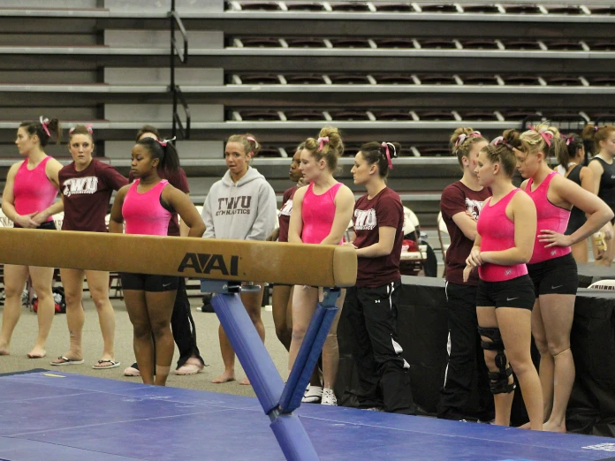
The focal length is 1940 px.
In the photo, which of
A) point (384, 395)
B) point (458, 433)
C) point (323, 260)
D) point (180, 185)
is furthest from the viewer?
point (180, 185)

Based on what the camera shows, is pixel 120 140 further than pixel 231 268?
Yes

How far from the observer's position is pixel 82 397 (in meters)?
9.73

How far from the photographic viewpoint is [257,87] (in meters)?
24.8

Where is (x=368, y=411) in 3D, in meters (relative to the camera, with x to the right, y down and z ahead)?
(0.29, 0.85, 9.09)

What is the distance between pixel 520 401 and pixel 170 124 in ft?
50.0

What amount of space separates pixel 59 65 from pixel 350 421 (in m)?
16.6

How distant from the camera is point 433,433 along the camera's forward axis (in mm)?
8004

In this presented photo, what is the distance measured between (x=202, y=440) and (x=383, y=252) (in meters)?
2.31

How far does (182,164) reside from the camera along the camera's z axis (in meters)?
24.0

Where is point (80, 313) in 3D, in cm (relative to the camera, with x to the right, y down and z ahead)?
(-155, 57, 1332)

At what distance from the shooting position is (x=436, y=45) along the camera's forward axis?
26.4m

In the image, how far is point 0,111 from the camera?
2427 centimetres

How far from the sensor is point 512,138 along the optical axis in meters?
9.21

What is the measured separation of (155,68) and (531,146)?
15.9m

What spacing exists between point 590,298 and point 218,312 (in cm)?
334

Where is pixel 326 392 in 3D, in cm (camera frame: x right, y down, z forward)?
(10, 87, 1048)

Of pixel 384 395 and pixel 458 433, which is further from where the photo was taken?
pixel 384 395

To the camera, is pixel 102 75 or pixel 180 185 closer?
pixel 180 185

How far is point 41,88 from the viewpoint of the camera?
23.8 meters

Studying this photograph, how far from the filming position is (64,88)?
24.0 metres

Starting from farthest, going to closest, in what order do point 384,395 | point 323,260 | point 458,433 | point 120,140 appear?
point 120,140 > point 384,395 > point 458,433 > point 323,260

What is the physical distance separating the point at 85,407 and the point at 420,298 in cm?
213
